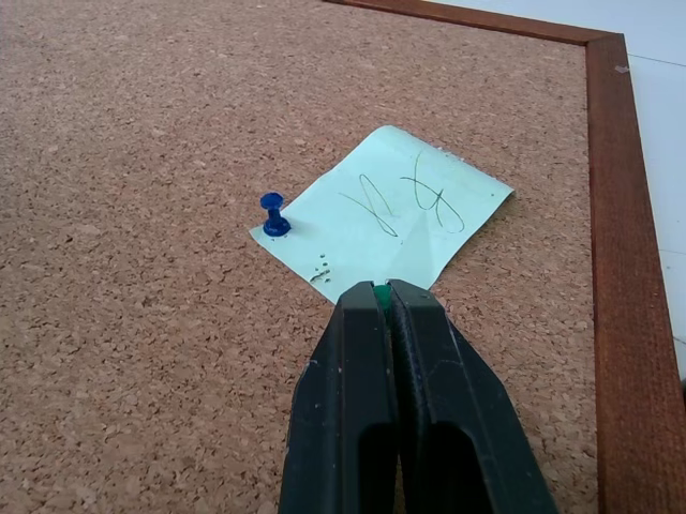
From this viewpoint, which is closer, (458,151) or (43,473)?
(43,473)

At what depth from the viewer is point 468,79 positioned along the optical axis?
0.610 ft

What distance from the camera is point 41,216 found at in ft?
0.417

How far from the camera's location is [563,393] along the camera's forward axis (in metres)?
0.097

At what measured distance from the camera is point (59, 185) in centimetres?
13.6

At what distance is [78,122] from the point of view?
6.20 inches

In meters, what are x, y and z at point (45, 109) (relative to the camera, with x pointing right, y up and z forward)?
(-0.114, 0.058, 0.162)

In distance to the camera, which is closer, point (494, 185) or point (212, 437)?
point (212, 437)

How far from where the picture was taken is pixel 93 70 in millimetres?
182

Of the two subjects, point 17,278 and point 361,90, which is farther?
point 361,90

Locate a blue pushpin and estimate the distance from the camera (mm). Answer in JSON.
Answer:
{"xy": [276, 215], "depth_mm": 122}

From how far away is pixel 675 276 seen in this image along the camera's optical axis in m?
0.132

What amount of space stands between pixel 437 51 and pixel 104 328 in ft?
0.613

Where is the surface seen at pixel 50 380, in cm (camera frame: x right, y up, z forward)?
(-6.6, -2.8, 9.5)

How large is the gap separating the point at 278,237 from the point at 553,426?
0.085 metres

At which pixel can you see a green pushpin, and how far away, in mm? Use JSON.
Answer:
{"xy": [381, 290], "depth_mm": 96}

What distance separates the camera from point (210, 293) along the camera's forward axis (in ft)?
0.365

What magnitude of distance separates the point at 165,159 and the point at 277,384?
3.65 inches

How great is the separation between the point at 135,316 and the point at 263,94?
0.108 meters
